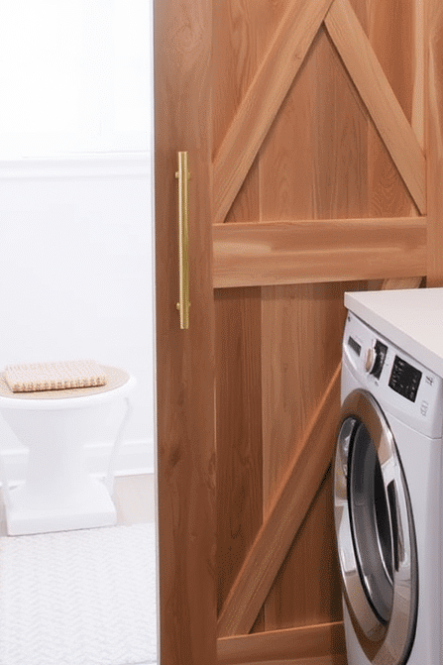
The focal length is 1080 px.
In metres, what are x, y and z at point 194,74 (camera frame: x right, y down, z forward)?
(-0.06, -0.57, 2.37)

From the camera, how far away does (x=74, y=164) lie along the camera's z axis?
395 cm

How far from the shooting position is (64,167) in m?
3.94

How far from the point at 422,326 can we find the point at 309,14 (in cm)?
79

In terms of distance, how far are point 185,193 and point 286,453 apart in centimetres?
67

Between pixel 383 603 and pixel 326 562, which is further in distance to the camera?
pixel 326 562

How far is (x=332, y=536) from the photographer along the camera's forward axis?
2685mm

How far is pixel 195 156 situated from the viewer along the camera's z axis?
94.9 inches

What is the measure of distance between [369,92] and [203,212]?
0.48 meters

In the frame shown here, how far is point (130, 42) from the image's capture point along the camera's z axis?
398 centimetres

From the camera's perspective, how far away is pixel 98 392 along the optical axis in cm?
362

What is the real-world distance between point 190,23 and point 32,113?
69.2 inches

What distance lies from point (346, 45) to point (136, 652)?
165 centimetres

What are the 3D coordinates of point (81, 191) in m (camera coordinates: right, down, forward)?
(-0.51, -0.52, 3.97)

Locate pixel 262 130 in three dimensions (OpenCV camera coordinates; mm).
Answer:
(91, -459, 2424)

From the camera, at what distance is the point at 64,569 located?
3.48m

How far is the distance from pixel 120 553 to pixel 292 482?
1.13 m

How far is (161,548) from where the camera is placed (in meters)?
2.59

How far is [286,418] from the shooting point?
8.53ft

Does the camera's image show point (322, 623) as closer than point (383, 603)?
No
